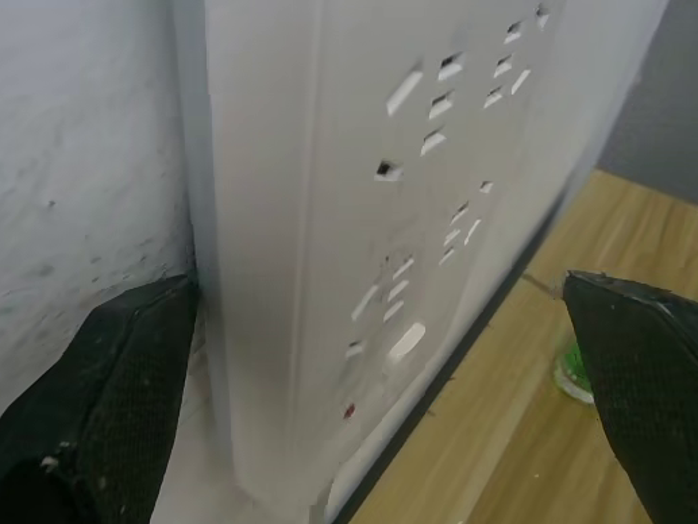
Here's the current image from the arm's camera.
farther from lens, pixel (155, 403) or pixel (496, 499) - pixel (496, 499)
pixel (45, 376) depth estimate - 0.066 meters
pixel (164, 369) z distance from camera - 0.083 meters
